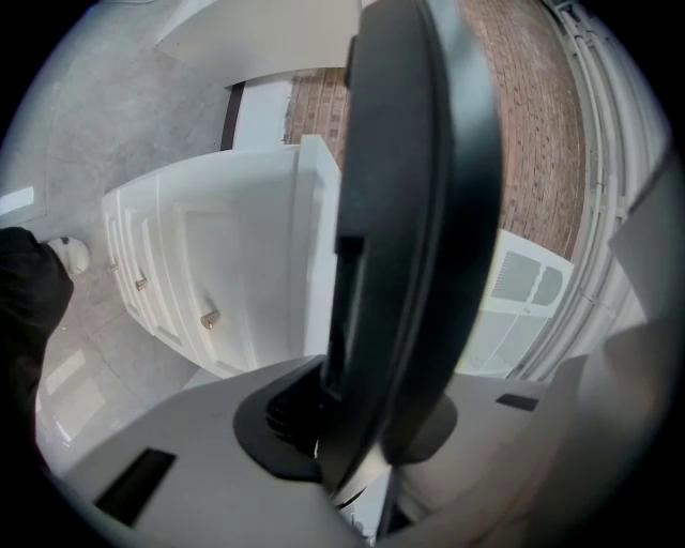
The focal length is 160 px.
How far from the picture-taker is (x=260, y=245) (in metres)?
0.144

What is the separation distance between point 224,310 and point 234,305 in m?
0.026

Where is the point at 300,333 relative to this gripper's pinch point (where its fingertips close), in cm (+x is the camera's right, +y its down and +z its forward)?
(-5.6, 1.8, 6.8)

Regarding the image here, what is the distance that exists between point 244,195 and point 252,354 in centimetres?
21.0

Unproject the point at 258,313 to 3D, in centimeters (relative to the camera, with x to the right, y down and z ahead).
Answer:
(-9.6, 4.8, 17.3)

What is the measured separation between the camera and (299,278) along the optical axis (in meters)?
0.153

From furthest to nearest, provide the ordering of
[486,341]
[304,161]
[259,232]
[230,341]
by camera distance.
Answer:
1. [486,341]
2. [230,341]
3. [259,232]
4. [304,161]

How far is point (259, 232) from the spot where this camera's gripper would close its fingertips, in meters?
0.127

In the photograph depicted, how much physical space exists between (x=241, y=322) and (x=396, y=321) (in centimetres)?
20.2

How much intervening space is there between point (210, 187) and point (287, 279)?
0.418ft

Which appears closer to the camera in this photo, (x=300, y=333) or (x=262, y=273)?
(x=262, y=273)

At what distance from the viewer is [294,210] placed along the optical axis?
0.130m

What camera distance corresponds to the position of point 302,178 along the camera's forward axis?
0.120 metres

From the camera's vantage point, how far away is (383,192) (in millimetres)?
48

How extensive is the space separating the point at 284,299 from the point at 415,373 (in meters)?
0.141

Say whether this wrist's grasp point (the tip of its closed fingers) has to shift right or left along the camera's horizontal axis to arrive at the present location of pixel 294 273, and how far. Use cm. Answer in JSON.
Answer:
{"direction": "left", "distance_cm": 5.3}

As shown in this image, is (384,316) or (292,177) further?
(292,177)

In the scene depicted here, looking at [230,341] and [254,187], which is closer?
[254,187]

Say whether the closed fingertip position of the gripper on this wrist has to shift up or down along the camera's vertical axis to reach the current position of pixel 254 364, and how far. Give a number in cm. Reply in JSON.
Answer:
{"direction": "down", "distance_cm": 8.9}

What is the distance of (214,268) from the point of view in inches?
6.29

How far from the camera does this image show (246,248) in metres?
0.146

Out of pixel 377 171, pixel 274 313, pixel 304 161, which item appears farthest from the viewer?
pixel 274 313

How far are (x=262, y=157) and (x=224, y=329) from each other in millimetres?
220

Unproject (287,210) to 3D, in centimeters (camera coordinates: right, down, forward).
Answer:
(-4.6, -5.3, 13.0)

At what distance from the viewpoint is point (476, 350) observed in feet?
2.193

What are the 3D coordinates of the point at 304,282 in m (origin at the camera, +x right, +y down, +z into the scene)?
(-0.036, 0.010, 0.155)

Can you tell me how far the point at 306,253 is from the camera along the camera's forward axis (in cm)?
14.5
